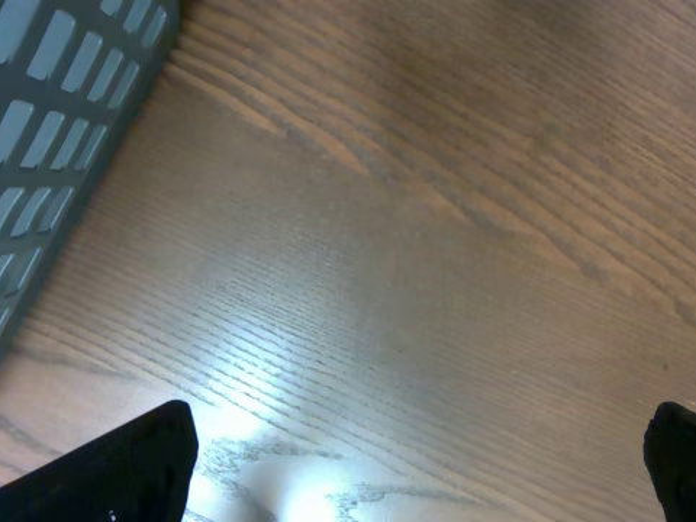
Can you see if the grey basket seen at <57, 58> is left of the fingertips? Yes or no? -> Yes
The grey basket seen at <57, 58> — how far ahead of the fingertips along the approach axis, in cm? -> 12.6
